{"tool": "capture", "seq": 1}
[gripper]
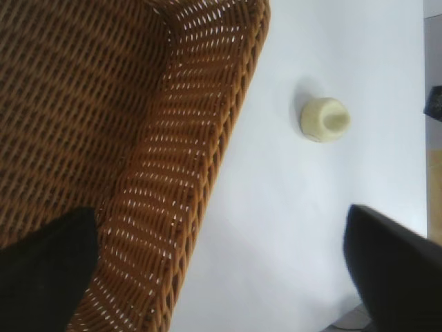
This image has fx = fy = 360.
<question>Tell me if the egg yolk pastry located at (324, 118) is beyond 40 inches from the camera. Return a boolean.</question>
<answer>false</answer>
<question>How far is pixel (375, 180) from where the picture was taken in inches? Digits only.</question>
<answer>21.9</answer>
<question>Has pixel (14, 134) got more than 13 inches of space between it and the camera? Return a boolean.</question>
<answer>false</answer>
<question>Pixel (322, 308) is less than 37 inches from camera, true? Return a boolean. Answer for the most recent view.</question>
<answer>true</answer>
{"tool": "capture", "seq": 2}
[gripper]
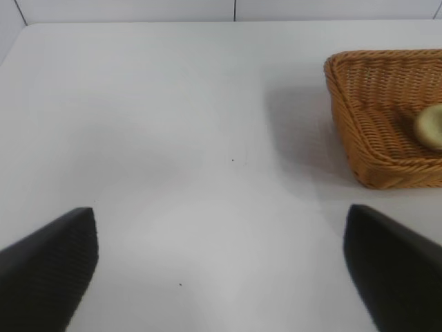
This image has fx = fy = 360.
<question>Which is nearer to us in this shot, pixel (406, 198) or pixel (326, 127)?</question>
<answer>pixel (406, 198)</answer>
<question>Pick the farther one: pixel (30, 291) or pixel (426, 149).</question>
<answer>pixel (426, 149)</answer>
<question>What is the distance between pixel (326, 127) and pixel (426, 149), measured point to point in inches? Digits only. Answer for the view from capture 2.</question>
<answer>5.0</answer>
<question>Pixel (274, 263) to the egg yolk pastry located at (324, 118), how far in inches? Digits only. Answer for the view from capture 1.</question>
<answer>7.1</answer>
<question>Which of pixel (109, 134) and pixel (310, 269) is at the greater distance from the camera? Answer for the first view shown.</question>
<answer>pixel (310, 269)</answer>
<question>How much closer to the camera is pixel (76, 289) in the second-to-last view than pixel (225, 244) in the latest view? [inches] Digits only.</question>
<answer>10.9</answer>
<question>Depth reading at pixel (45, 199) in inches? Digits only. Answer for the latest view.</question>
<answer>16.5</answer>
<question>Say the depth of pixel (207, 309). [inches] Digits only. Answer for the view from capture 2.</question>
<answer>13.4</answer>
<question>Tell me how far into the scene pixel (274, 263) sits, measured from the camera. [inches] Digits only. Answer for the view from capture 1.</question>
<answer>16.7</answer>
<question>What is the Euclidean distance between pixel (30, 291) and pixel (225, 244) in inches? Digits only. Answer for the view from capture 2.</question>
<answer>12.2</answer>
